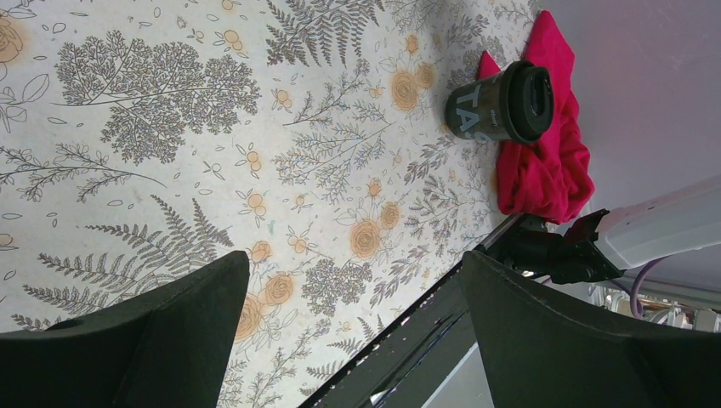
the on-screen vertical direction for getting the black cup near [499, 108] to the pink cloth near [547, 187] is down
The direction the black cup near [499, 108] must move sideways to be horizontally centred in the image is left.
